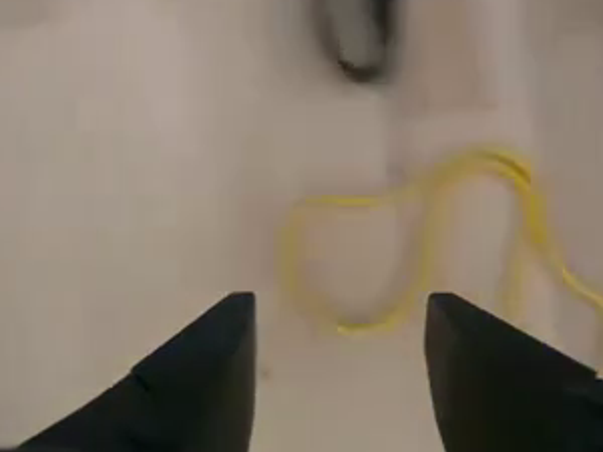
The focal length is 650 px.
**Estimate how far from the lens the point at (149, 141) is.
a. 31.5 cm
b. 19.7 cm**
b

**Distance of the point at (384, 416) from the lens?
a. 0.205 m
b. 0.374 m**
a

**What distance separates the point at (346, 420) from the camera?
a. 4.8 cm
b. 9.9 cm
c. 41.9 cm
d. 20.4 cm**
d

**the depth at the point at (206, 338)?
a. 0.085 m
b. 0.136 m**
a

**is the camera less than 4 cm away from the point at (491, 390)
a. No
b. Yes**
a

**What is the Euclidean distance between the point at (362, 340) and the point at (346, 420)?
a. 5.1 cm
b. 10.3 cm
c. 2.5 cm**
c

